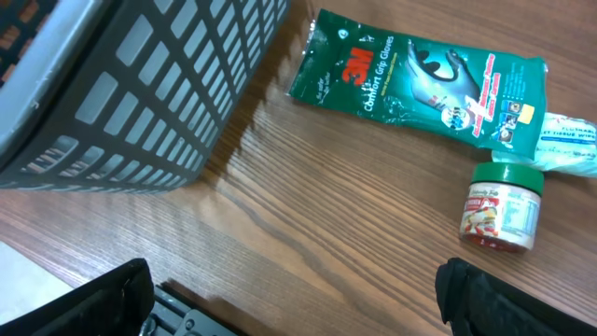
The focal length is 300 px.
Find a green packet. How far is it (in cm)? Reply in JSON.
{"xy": [463, 92], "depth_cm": 36.6}
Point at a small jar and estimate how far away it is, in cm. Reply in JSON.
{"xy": [498, 225], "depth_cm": 30.4}
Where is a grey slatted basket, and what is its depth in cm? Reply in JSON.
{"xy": [117, 132], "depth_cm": 18.1}
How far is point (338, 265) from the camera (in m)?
0.36
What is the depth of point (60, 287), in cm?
36.5
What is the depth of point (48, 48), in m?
0.11
